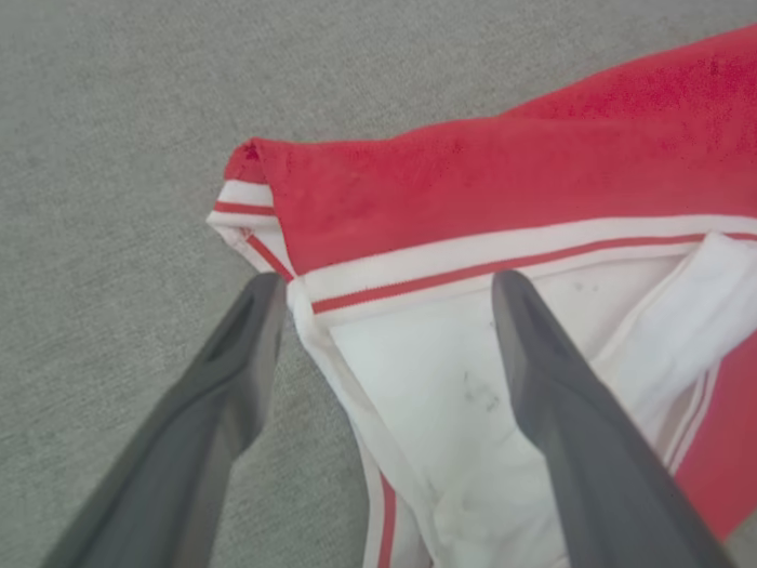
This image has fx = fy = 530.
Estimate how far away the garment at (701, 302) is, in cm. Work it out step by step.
True size ~ 18.3 cm
Edges: (644, 59), (751, 512)
Size in the image = sqrt((751 - 644)**2 + (512 - 59)**2) = 465 px
Distance from the camera = focal length * true size / size in the image = 530 * 18.3 / 465 = 20.9 cm
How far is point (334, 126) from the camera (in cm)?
22.5
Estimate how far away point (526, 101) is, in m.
0.232
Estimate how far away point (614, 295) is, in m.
0.178
